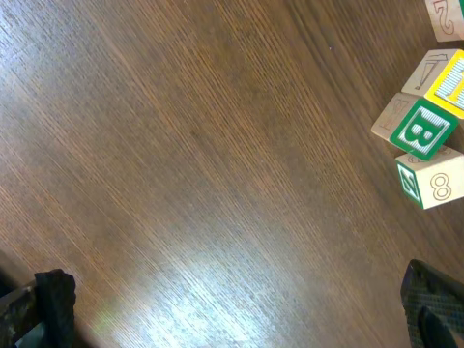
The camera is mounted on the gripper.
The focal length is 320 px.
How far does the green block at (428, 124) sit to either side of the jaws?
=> right: 12.0 centimetres
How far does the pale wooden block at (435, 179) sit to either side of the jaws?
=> right: 13.1 centimetres
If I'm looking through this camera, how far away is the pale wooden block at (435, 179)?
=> 19.7 centimetres
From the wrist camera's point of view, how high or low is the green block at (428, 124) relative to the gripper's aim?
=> up: 1.7 centimetres
